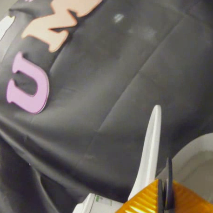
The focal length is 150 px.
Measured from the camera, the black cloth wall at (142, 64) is 47.4cm away.
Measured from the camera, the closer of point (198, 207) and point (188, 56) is point (198, 207).
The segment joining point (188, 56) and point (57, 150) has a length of 73.0cm.
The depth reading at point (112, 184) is 60.7cm.
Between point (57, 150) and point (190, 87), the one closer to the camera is point (190, 87).
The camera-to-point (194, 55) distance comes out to 40.4cm.
